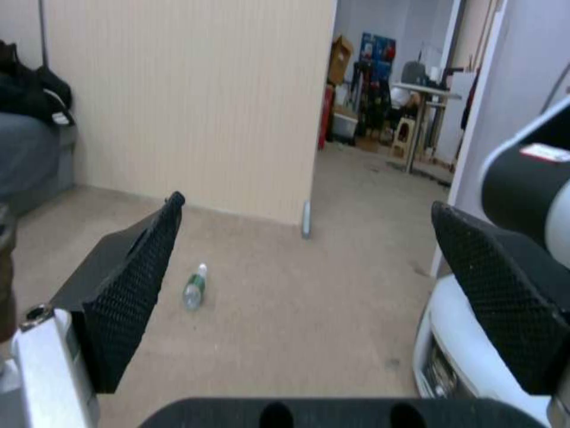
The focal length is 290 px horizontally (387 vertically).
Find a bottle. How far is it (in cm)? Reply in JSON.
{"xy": [195, 288], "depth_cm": 89.1}
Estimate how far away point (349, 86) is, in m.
5.534
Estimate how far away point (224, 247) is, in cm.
122.8
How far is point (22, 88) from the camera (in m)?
1.186
